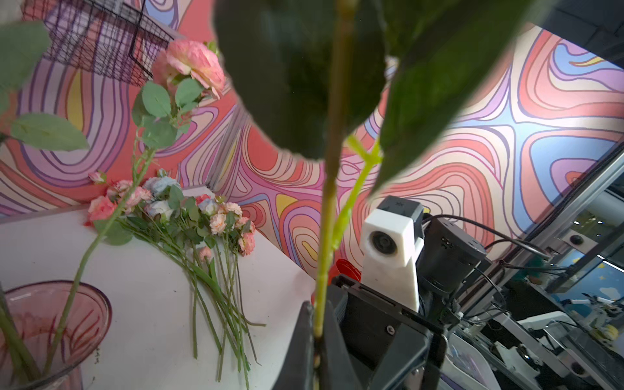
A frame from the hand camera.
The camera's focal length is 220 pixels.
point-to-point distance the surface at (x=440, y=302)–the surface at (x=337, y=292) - 13.6 centimeters
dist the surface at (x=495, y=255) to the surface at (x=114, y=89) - 111.3 centimeters
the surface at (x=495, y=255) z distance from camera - 66.5 centimeters
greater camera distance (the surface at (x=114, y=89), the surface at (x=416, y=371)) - The surface at (x=114, y=89)
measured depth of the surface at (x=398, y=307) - 18.1 centimeters
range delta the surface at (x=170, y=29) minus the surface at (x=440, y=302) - 28.4 centimeters
